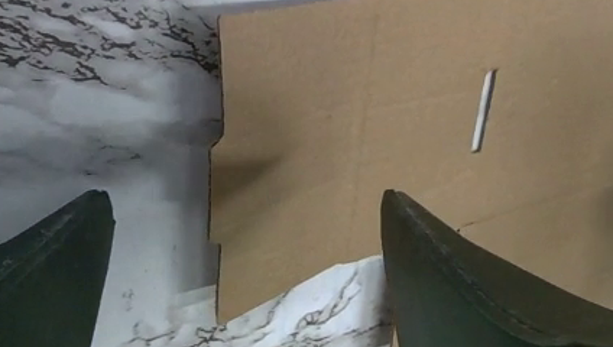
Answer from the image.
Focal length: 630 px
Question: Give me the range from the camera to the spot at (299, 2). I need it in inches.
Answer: ~6.3 in.

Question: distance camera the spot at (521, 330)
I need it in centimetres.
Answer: ~7.1 cm.

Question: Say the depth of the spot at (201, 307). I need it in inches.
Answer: ~7.3 in.

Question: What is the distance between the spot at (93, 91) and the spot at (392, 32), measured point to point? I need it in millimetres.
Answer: ~86 mm.

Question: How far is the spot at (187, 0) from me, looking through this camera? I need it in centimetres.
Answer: ~14.2 cm.

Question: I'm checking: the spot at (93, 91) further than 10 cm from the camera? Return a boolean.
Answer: True

